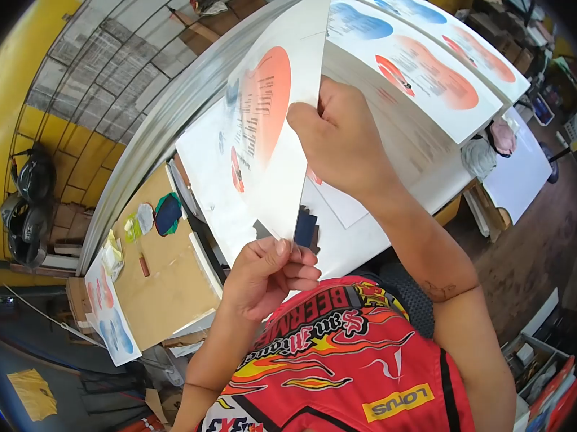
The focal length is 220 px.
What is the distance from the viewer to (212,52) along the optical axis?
603 mm

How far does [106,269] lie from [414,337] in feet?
4.690

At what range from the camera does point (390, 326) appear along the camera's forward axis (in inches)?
9.10

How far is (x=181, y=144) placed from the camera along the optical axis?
2.712 feet

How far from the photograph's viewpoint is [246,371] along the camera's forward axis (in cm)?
22.9

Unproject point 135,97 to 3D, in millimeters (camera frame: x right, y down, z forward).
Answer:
(-645, -516, 672)

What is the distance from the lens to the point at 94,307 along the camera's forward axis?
955mm

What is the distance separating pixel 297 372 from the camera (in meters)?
0.202

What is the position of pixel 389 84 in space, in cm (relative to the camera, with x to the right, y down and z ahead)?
(24.0, -31.5, 41.6)

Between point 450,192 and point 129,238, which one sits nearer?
point 450,192

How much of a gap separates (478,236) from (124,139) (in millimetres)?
2084

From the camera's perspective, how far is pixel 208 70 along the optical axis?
0.671m

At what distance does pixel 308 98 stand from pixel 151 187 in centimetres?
99.4

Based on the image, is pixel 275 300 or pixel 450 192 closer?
pixel 275 300

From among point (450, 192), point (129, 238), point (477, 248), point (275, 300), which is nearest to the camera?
point (275, 300)

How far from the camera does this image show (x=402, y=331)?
0.700 feet

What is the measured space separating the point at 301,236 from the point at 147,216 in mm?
746

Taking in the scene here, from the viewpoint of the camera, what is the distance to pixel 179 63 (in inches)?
25.34

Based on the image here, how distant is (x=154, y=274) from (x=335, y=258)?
782mm

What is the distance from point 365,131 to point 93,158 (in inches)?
48.08

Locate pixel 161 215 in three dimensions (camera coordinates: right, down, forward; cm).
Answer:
(-55.3, -1.0, 85.4)

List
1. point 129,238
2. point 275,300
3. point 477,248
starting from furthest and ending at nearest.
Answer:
point 477,248
point 129,238
point 275,300
